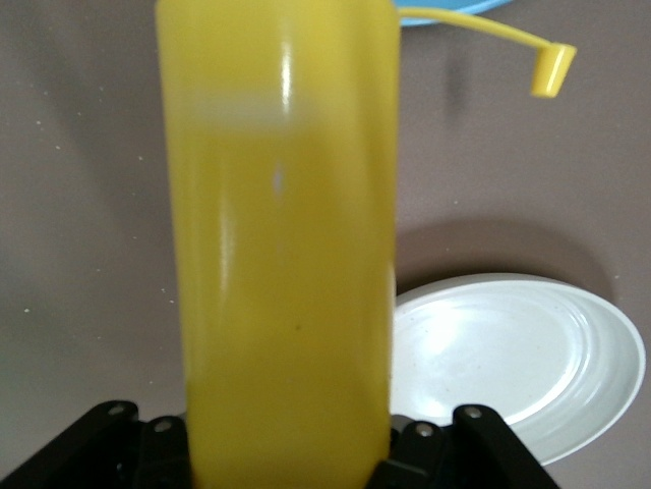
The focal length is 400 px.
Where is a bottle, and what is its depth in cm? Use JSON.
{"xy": [279, 233], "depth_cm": 7.2}
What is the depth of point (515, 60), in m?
0.16
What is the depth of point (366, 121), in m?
0.07
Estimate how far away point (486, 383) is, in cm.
26.9
